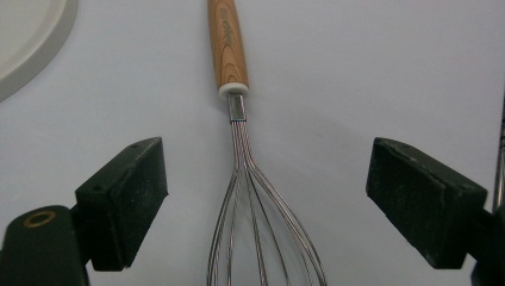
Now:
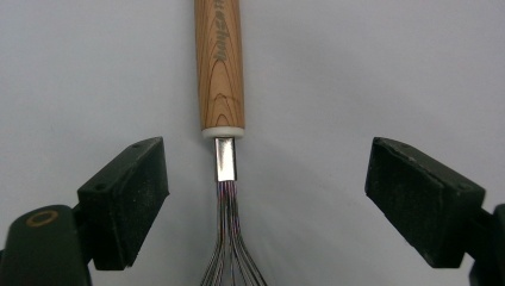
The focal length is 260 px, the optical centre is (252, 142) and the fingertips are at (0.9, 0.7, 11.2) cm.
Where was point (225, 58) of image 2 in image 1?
[231, 44]
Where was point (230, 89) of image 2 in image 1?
[236, 61]
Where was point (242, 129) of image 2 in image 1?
[247, 87]
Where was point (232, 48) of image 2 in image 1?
[236, 39]
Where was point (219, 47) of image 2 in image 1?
[227, 38]
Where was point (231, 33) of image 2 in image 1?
[234, 31]
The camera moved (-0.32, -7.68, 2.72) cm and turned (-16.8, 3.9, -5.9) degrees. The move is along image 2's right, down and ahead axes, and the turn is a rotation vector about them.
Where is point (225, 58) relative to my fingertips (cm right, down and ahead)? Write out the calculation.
Match in image 1: (231, 44)
Lens distortion: small
Without the rotation = (231, 44) rotated by (16.8, -3.9, 5.9) degrees = (224, -61)
Parallax in y = -61 - 58 = -119 px
Pixels from centre = -61 - 142 = -203 px
Depth = (focal length * move down - pixels from centre * move ahead) / parallax = (260 * (-7.68) - (-203) * 2.72) / (-119) = (-1996.8 - (-552.16)) / (-119) = -1444.64 / (-119) = 12.1 cm
Right of the camera = (x - centre x) * depth / focal length = (225 - 252) * 12.1 / 260 = -1.3 cm
Down from the camera = (y - centre y) * depth / focal length = (58 - 142) * 12.1 / 260 = -3.9 cm
From the fingertips = (right, down, depth) - fingertips = (-1.3, -3.9, 12.1) - (0.9, 0.7, 11.2) = (-2.2, -4.6, 0.9) cm
Between the fingers? no
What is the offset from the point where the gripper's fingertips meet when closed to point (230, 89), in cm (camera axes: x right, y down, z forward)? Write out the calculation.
Match in image 1: (236, 61)
Lens distortion: small
Without the rotation = (236, 61) rotated by (16.8, -3.9, 5.9) degrees = (228, -37)
Parallax in y = -37 - 89 = -126 px
Pixels from centre = -37 - 142 = -179 px
Depth = (focal length * move down - pixels from centre * move ahead) / parallax = (260 * (-7.68) - (-179) * 2.72) / (-126) = (-1996.8 - (-486.88)) / (-126) = -1509.92 / (-126) = 12.0 cm
Right of the camera = (x - centre x) * depth / focal length = (230 - 252) * 12.0 / 260 = -1.0 cm
Down from the camera = (y - centre y) * depth / focal length = (89 - 142) * 12.0 / 260 = -2.4 cm
From the fingertips = (right, down, depth) - fingertips = (-1.0, -2.4, 12.0) - (0.9, 0.7, 11.2) = (-1.9, -3.1, 0.8) cm
Between the fingers? no
